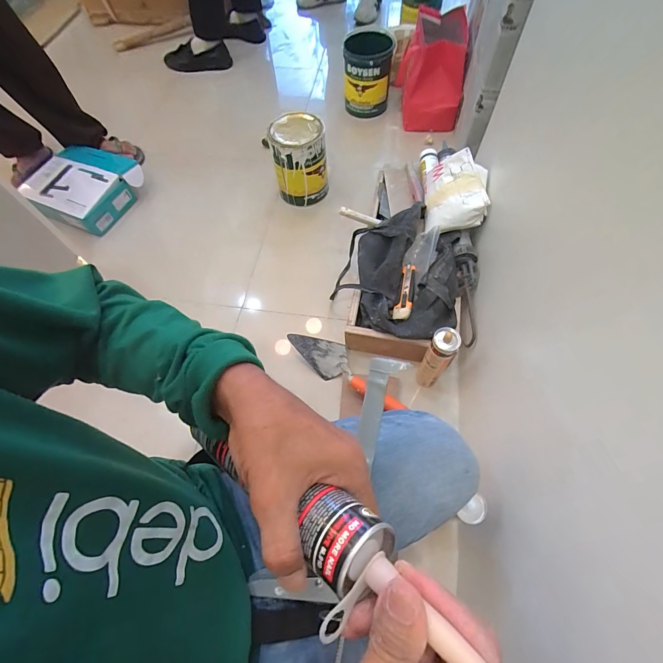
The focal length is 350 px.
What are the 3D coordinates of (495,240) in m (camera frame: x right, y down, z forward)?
(0.378, -0.210, 0.799)

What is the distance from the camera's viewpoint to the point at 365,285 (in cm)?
81.0

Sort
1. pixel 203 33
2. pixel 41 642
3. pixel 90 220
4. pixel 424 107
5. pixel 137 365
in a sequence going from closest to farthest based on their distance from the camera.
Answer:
pixel 41 642 → pixel 137 365 → pixel 90 220 → pixel 424 107 → pixel 203 33

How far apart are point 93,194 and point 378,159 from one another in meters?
0.988

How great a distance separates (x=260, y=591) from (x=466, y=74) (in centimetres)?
137.7

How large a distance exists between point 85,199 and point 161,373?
110.1cm

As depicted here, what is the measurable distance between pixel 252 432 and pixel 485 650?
0.167m

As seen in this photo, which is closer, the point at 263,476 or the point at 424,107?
the point at 263,476

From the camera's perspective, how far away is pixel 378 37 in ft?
3.973

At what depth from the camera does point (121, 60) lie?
5.360ft

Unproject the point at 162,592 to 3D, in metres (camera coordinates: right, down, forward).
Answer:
(-0.147, 0.227, 0.301)

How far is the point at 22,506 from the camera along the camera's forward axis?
0.213m

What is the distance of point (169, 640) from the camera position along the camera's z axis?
29.3 cm

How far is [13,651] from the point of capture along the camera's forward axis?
0.174m

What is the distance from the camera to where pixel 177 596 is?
311mm

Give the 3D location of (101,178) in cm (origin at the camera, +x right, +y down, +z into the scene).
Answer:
(-71.3, -47.6, 107.4)

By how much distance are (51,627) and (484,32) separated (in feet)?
4.261

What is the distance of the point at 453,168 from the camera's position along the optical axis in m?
0.784

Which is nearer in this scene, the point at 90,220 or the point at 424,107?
the point at 90,220

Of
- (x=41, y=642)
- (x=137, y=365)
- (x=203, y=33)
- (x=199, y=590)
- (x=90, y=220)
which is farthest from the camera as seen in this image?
(x=203, y=33)

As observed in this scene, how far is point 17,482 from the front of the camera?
213mm

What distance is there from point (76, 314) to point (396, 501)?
386mm

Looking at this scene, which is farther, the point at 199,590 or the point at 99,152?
the point at 99,152
